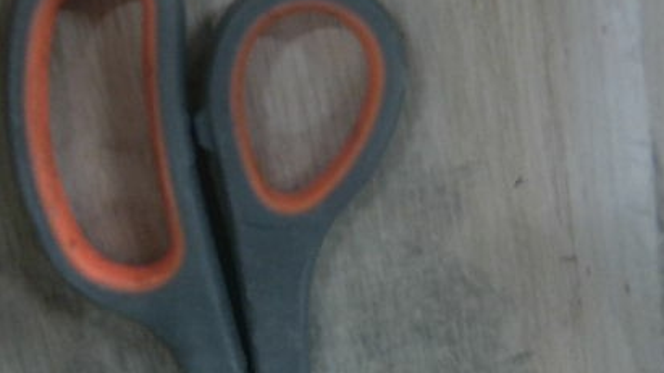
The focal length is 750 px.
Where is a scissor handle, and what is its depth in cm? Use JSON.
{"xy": [175, 293], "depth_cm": 15.3}
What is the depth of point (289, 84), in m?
0.159
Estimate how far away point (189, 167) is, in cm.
15.0
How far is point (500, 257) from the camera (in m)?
0.170
